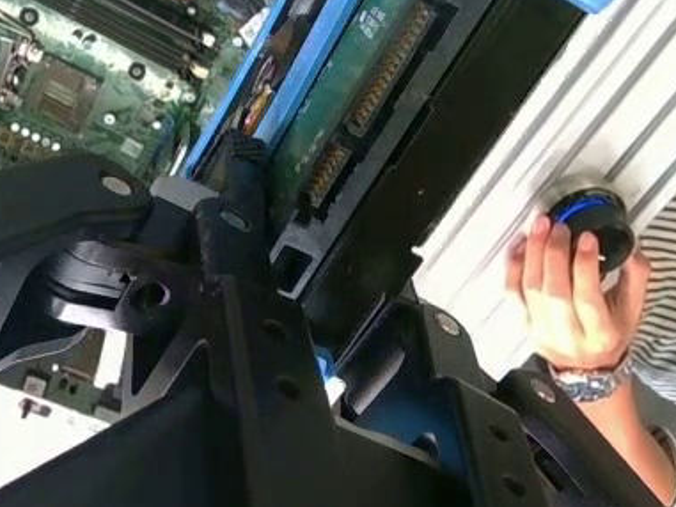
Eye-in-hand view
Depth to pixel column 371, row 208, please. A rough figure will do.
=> Estimated at 13 cm.
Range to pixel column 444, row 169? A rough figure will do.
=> Roughly 12 cm.
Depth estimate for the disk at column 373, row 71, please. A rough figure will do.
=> Around 12 cm.
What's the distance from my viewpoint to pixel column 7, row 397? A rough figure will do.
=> Pixel column 7, row 397 sits about 38 cm away.
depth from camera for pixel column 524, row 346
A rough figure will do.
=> Roughly 64 cm.
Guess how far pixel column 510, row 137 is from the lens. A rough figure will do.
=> It's roughly 54 cm from the lens.
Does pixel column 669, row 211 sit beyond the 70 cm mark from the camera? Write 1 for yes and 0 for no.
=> 1
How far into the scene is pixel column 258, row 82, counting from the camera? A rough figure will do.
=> 19 cm or so.
